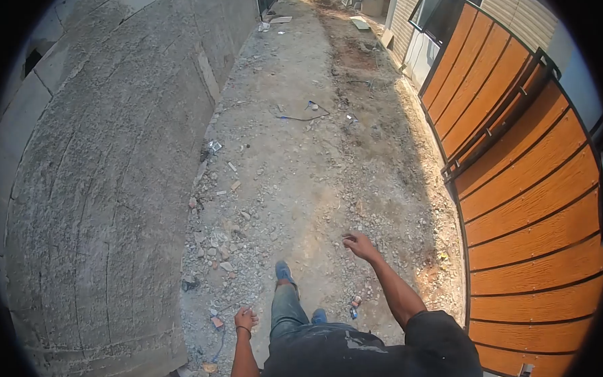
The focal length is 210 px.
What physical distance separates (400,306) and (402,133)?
84.67 inches

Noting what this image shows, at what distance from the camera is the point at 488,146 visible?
41.94 inches

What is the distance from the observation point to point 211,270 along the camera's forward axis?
1326mm

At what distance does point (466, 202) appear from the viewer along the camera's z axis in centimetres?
140.5

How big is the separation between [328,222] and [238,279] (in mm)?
801

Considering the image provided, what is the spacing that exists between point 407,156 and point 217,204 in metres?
1.874

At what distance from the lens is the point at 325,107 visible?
2181 mm

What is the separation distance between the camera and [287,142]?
1860mm

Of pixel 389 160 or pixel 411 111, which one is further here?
pixel 411 111

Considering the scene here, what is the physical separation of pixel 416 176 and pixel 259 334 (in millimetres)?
1975

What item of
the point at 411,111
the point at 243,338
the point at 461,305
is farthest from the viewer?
the point at 411,111

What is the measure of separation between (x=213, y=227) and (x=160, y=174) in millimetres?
592

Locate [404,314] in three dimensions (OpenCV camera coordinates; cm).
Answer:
(24.2, 29.0, 36.9)

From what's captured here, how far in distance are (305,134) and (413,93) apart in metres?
1.677

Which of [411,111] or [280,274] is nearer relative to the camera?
[280,274]

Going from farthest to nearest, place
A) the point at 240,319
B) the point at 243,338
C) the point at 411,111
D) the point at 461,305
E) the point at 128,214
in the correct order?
the point at 411,111
the point at 461,305
the point at 128,214
the point at 240,319
the point at 243,338

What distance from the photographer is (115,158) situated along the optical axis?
2.243 ft

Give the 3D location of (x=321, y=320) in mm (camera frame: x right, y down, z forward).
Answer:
(133, 889, 1179)

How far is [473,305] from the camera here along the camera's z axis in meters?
1.074

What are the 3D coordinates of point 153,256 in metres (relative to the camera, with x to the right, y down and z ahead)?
(-0.904, 0.402, 0.963)

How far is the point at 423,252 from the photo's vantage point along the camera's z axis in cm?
155.2

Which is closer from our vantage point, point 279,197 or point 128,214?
point 128,214

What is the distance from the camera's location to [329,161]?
181.9 centimetres
